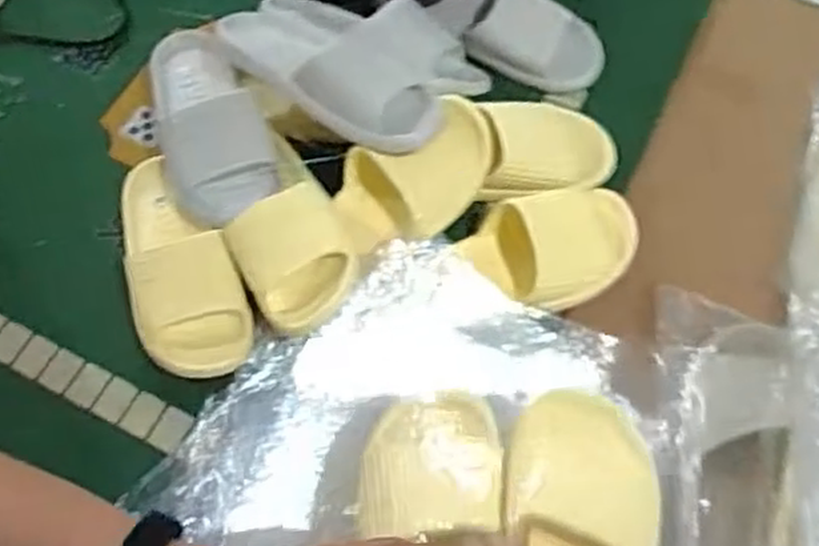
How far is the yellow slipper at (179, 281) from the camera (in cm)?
82.6
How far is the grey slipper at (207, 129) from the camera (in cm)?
88.6
